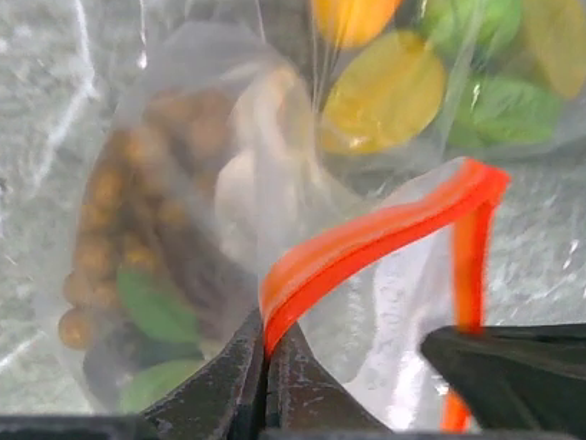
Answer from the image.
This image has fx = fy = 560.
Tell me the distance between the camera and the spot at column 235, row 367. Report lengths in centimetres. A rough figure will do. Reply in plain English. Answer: The camera sees the spot at column 235, row 367 at a depth of 10 cm.
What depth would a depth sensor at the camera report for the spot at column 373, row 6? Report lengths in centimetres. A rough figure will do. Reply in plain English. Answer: The estimated depth of the spot at column 373, row 6 from the camera is 33 cm.
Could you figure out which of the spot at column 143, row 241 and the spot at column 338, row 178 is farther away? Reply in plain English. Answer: Between the spot at column 338, row 178 and the spot at column 143, row 241, the one that lies farther from the camera is the spot at column 338, row 178.
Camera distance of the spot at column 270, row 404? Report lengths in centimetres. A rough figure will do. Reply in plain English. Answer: Relative to the camera, the spot at column 270, row 404 sits at a depth of 9 cm.
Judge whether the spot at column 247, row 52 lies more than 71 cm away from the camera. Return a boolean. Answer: false
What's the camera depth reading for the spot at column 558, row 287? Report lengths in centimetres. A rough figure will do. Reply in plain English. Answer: In this image, the depth of the spot at column 558, row 287 is roughly 45 cm.
